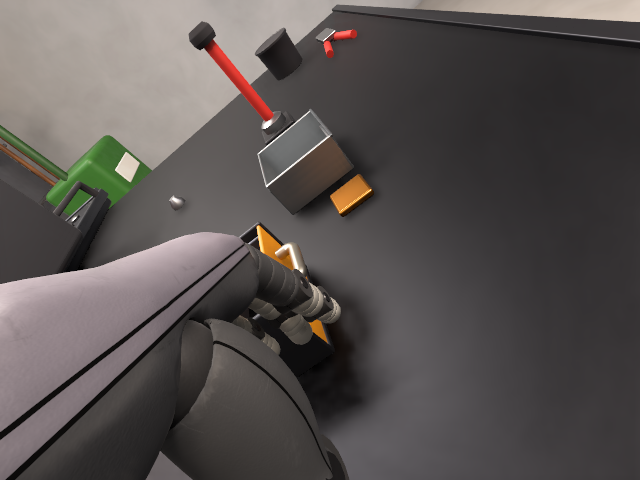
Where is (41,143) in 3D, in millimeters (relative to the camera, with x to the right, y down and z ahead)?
(-2741, -950, 3524)

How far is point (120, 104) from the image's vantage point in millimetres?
3497

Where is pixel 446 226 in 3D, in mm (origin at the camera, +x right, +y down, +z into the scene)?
(166, -18, 468)

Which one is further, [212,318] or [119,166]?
[119,166]

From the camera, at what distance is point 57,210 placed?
4.968 feet

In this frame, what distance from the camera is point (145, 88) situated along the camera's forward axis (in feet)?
11.392

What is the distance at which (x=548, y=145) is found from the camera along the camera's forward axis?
1.482 feet

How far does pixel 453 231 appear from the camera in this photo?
457 mm

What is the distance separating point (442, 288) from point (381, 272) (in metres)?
0.093

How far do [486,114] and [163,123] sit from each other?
3.772 meters

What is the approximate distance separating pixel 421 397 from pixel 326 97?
883 mm

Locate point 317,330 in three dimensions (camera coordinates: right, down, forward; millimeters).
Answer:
(-3, 114, 449)

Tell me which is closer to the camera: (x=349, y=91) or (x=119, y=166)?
(x=349, y=91)

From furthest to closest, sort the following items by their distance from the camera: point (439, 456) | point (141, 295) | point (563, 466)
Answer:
point (439, 456)
point (563, 466)
point (141, 295)

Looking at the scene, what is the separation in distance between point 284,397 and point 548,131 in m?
0.524

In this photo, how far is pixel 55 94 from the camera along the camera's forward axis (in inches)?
131.12

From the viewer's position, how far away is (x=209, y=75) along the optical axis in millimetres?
3538

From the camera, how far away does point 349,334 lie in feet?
1.486

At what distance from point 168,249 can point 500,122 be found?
563 mm

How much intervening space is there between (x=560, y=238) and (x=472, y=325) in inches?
5.03

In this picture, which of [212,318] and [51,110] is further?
[51,110]

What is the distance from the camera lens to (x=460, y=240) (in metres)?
0.441

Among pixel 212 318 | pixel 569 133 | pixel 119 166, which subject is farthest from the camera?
pixel 119 166
